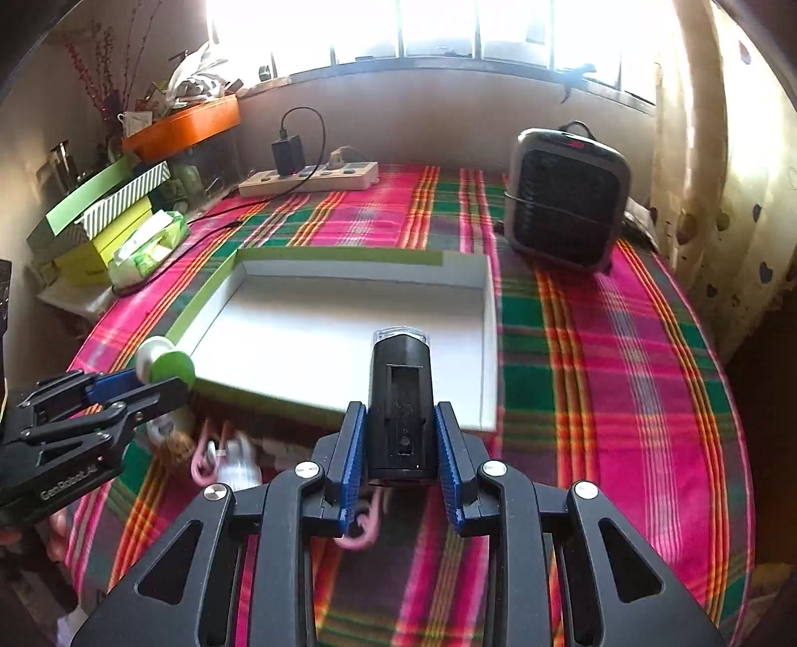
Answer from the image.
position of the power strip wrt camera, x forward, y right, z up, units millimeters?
436, -132, 240
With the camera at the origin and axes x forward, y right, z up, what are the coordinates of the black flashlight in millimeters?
113, 1, -24
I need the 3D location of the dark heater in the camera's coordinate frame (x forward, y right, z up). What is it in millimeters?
222, 149, 119
